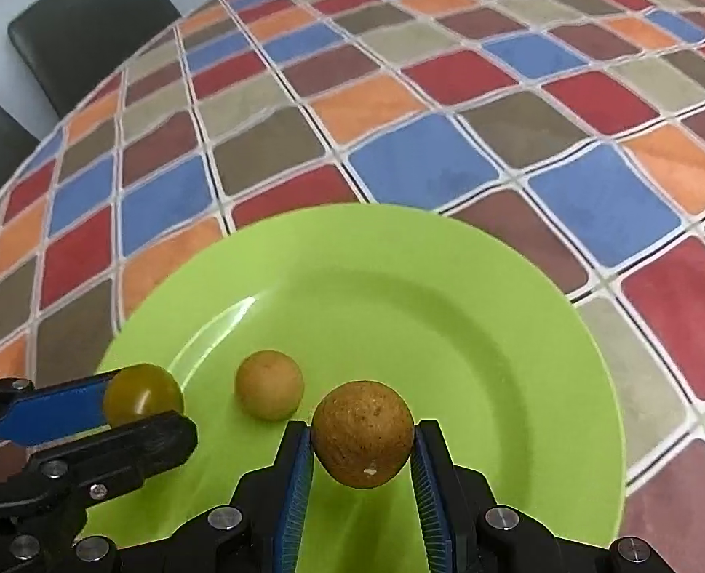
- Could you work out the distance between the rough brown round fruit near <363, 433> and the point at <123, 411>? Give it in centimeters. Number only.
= 8.2
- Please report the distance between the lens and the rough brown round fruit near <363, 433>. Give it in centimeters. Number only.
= 10.4
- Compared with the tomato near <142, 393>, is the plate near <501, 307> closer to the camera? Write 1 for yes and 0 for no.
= 0
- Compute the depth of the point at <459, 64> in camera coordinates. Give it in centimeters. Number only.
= 30.6
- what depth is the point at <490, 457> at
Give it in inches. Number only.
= 5.8
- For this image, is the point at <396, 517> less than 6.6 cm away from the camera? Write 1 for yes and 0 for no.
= 0
